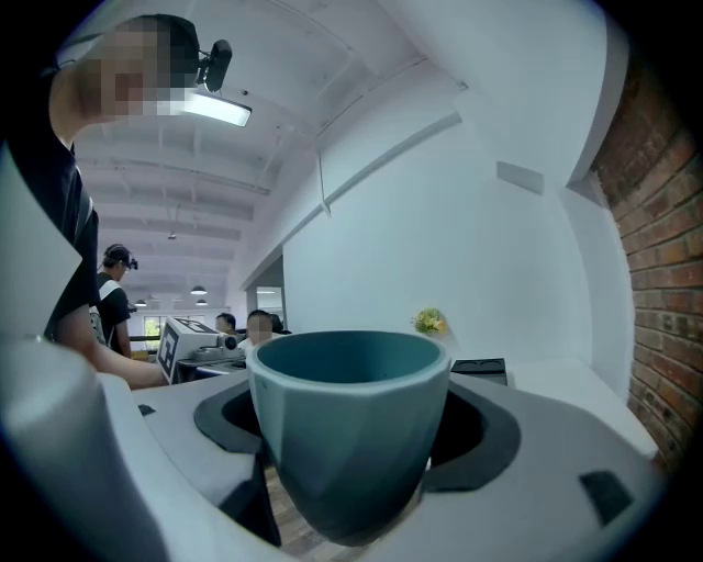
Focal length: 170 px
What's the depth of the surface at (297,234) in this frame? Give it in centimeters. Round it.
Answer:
That's 189 centimeters.
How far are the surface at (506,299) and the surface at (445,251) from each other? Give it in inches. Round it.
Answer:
Somewhere around 15 inches.
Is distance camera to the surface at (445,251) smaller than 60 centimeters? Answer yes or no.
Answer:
No.
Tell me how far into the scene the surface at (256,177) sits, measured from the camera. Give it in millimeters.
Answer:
I'd estimate 2272 millimeters.
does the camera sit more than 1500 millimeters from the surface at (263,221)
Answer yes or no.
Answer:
Yes.
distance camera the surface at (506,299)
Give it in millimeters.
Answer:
Maybe 576 millimeters.
